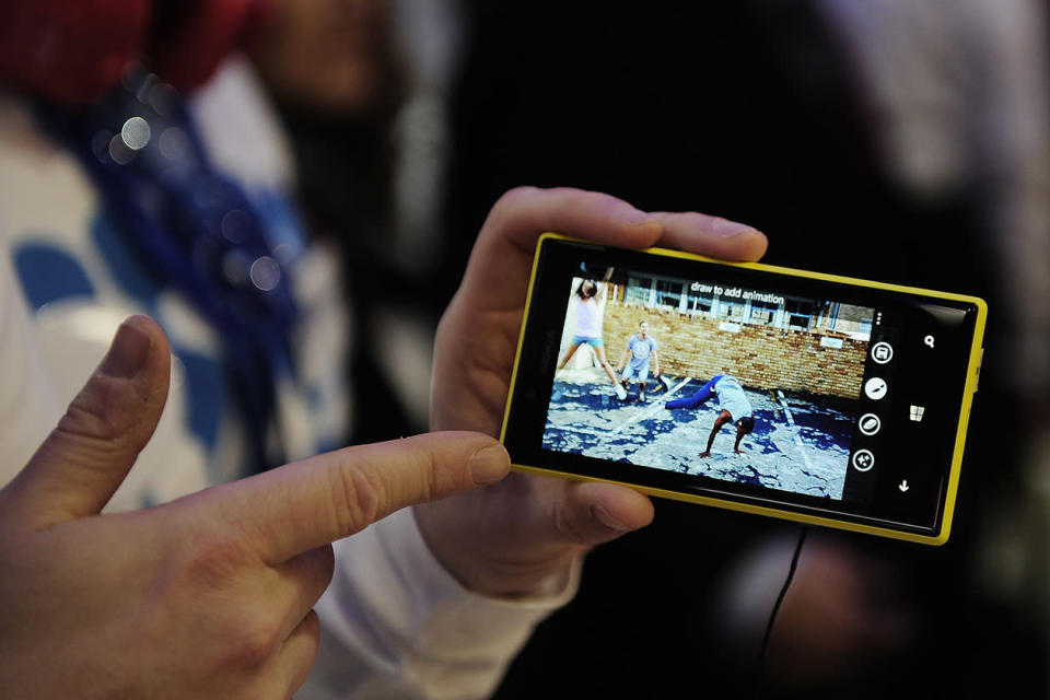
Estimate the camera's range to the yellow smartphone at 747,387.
0.254 metres
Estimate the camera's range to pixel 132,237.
0.323 metres
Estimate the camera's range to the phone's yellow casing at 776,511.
0.243 metres
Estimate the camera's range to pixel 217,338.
0.352 metres
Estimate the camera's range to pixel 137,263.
0.325 metres
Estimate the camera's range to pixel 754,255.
0.248 metres
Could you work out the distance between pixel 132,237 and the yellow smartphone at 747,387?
0.225 metres
